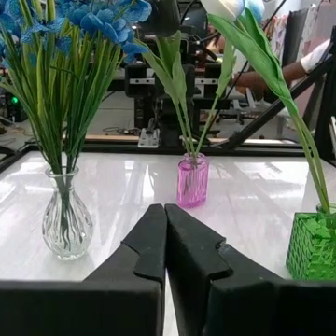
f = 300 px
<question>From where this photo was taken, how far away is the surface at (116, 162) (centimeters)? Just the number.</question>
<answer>70</answer>
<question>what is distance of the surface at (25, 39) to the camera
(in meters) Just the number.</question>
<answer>0.24</answer>
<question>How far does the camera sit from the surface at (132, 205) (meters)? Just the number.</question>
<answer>0.51</answer>
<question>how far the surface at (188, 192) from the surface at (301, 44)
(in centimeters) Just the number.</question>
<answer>549</answer>
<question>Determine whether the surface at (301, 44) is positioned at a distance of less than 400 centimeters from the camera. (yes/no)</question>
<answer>No</answer>
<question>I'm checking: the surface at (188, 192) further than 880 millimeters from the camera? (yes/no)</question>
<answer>No</answer>
